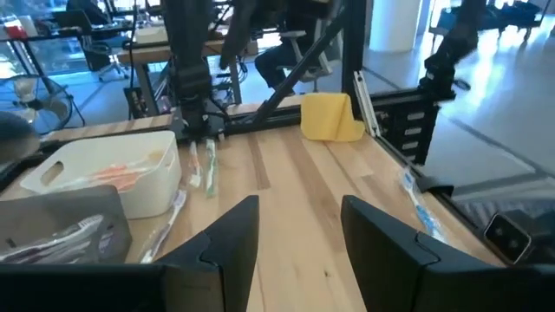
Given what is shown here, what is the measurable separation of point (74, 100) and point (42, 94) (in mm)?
423

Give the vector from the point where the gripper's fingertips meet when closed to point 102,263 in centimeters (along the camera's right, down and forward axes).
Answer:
(-20.9, 9.9, 20.4)

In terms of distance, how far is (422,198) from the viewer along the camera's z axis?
0.410 meters

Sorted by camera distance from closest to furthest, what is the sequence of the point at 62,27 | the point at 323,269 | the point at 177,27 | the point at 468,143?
the point at 323,269, the point at 177,27, the point at 468,143, the point at 62,27

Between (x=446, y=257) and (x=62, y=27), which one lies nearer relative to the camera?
(x=446, y=257)

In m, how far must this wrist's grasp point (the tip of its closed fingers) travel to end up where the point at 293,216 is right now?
0.303

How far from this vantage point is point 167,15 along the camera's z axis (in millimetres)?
487

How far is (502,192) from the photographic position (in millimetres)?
1597

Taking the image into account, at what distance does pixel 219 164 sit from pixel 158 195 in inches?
5.80

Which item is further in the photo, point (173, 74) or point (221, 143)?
point (221, 143)

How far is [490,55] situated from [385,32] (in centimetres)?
154.1

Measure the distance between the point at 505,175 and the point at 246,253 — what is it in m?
2.173

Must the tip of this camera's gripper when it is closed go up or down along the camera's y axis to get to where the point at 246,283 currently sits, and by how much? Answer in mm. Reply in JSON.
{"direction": "down", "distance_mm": 17}

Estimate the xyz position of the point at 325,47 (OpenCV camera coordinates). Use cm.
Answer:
(9.7, -23.2, 58.4)

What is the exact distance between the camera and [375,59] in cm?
394.4

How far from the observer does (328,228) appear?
381 millimetres

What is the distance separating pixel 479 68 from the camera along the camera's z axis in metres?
3.529

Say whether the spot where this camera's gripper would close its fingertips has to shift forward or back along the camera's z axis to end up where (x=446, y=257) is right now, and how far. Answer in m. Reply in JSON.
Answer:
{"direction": "back", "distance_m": 0.049}

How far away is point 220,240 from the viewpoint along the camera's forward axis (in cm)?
6.8

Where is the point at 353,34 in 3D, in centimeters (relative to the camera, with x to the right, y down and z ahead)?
(15.1, -25.5, 57.1)

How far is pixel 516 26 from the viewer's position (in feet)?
13.001

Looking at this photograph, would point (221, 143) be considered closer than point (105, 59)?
Yes

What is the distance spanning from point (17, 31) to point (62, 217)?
436.1cm

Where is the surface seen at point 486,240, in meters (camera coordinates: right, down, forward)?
(0.248, 0.098, 0.333)

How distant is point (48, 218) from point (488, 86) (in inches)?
147.23

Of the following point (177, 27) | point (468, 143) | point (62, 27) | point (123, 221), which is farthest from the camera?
point (62, 27)

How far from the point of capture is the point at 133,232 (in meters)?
0.404
